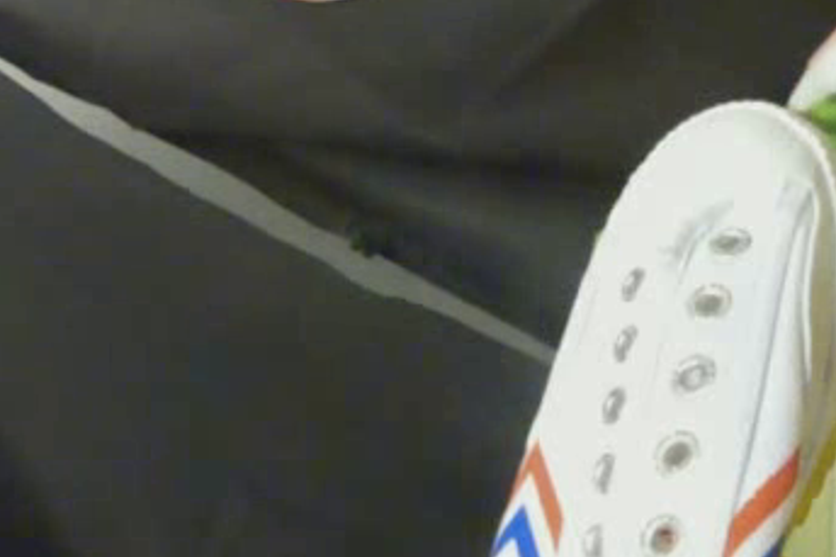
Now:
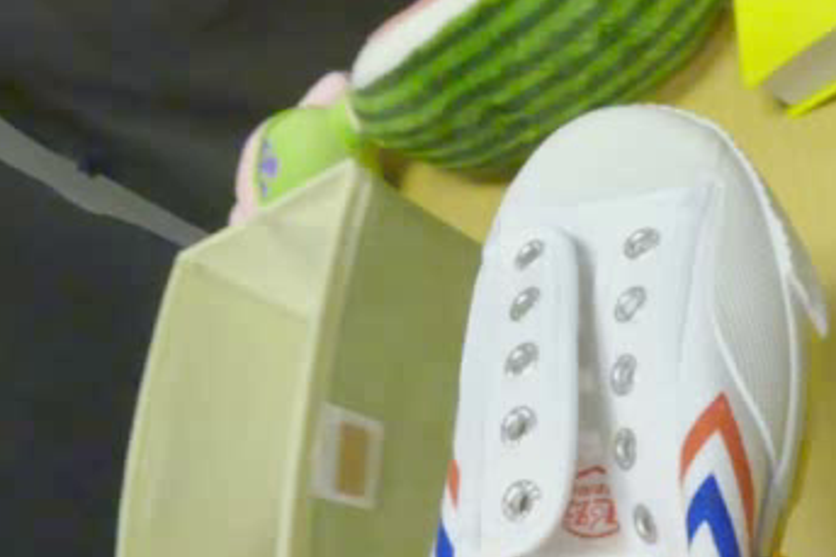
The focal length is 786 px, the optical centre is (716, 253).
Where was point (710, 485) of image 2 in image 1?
moved
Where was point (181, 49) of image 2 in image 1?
[492, 97]
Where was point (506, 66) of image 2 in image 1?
out of view
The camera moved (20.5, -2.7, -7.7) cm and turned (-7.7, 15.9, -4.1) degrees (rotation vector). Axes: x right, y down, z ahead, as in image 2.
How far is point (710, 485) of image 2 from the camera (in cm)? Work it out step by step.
Match in image 1: it moved, so can't triangulate
Depth ~ 13.2 cm
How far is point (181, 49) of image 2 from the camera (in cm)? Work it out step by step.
Match in image 1: (492, 97)
Lens distortion: too large to triangulate
Depth ~ 68.9 cm
